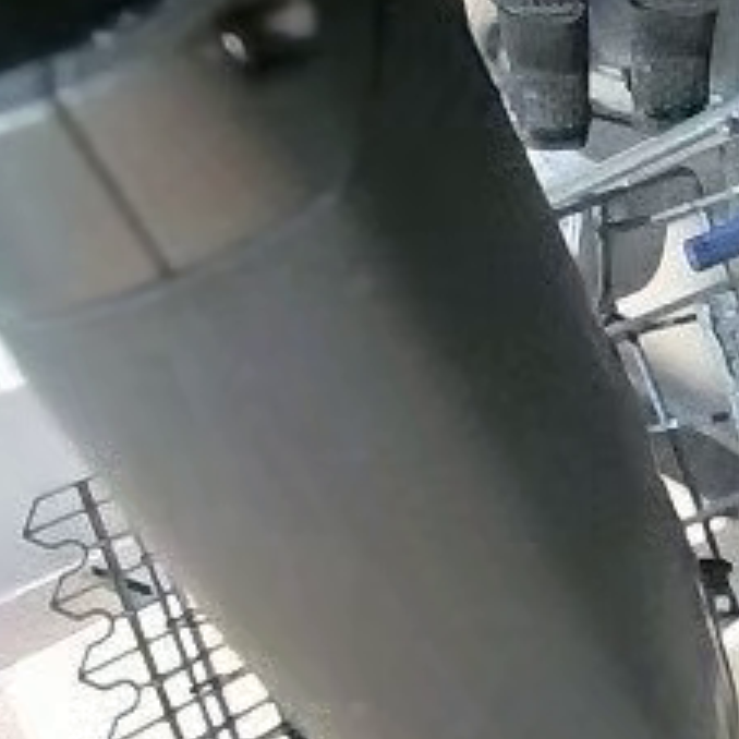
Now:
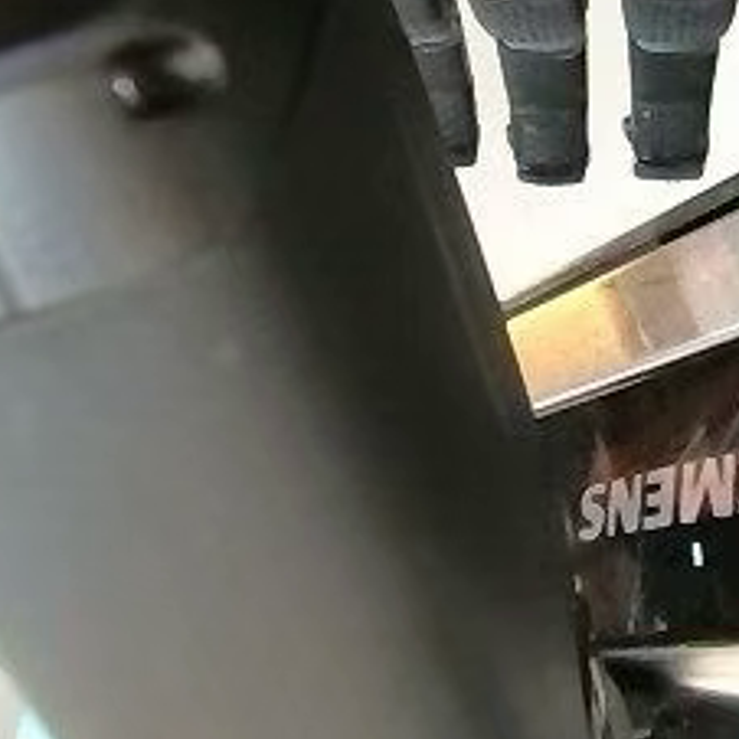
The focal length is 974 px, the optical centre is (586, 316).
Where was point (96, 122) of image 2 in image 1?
moved
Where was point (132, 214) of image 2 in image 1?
moved
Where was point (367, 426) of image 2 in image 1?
on the gripper
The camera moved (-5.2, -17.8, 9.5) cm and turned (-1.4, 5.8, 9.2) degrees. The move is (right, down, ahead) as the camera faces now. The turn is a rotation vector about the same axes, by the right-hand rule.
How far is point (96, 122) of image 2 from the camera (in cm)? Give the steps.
Same point in image 1: it moved, so can't triangulate
Depth by eye: about 4.9 cm
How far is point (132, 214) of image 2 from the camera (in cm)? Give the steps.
Same point in image 1: it moved, so can't triangulate
Depth by eye: about 5.1 cm
